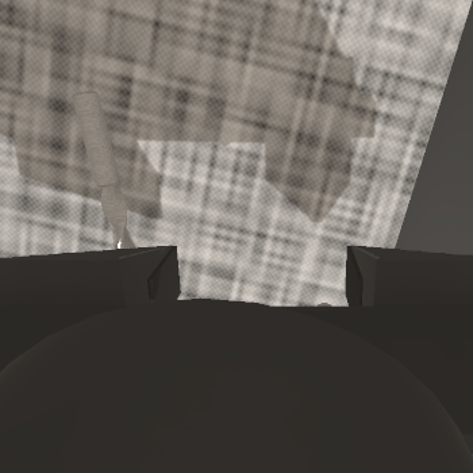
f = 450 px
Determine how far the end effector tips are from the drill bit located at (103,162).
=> ~0.069 m
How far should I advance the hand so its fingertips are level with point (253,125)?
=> ~0.030 m
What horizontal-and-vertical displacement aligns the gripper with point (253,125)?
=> Left: 0.004 m and up: 0.044 m
